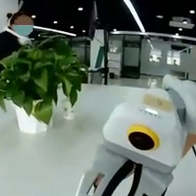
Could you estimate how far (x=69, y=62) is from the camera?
58.1 cm

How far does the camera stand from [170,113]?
0.135 m

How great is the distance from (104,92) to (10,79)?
38.10 inches

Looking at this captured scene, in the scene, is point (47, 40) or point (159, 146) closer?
point (159, 146)

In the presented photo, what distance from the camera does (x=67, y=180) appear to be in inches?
14.68

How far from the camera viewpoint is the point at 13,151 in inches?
19.09

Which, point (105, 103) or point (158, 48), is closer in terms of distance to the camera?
point (105, 103)

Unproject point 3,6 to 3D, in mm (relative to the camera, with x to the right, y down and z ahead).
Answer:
(-1760, -1858, 2905)

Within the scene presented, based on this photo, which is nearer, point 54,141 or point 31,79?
point 31,79

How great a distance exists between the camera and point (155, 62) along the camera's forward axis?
5552mm

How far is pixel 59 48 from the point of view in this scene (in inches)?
23.56

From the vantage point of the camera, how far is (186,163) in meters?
0.451

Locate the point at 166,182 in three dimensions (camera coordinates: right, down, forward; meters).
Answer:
(0.068, 0.079, 0.154)

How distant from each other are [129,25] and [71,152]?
567.7 cm

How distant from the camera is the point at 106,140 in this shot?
0.172 meters

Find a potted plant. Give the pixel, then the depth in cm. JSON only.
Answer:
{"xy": [36, 80], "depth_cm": 48.8}

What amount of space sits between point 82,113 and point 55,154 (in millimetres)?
400

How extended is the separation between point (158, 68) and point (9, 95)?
558.5 centimetres
